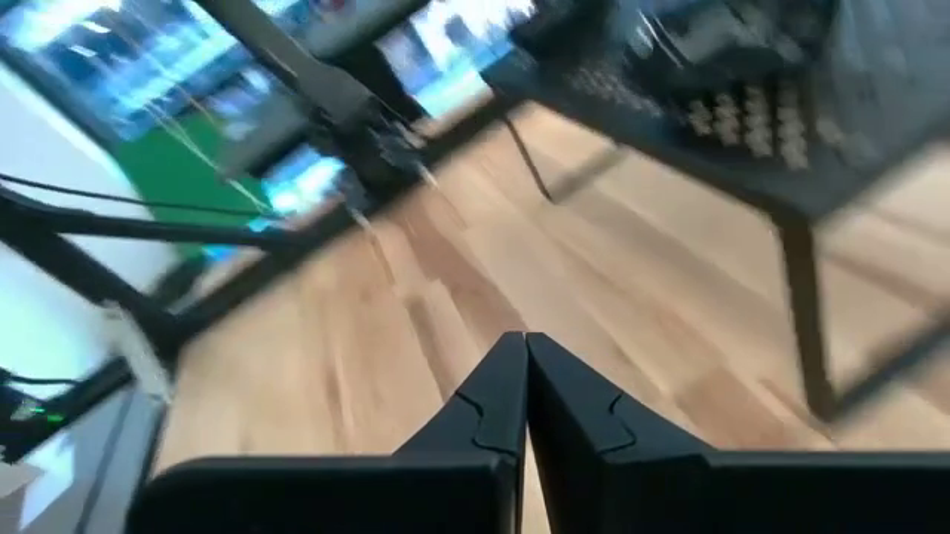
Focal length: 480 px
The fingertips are 19.8 cm off the work surface.
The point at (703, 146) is 15.4 cm above the work surface.
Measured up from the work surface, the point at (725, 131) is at 15.3 cm.
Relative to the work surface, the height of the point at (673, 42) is 17.3 cm.
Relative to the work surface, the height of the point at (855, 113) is 15.4 cm.
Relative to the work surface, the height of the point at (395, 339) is 0.0 cm.
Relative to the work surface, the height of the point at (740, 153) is 15.4 cm.
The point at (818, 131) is 15.4 cm above the work surface.
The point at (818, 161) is 15.4 cm above the work surface.
